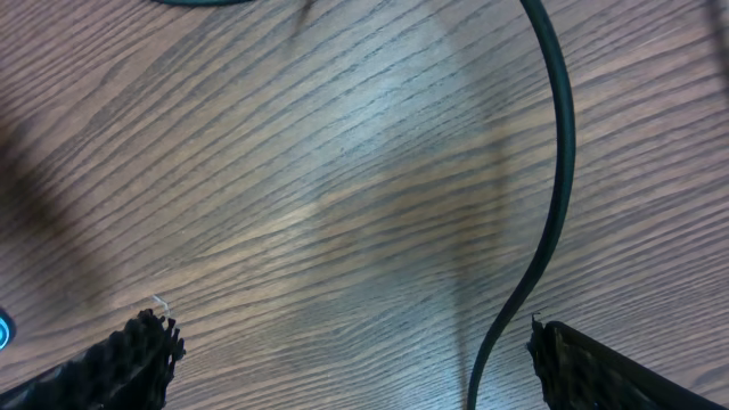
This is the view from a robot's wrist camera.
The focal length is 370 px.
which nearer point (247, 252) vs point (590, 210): Point (590, 210)
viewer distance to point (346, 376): 8.6 inches
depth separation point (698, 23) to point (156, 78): 1.5 inches
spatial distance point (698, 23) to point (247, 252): 9.9 inches
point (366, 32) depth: 7.4 inches
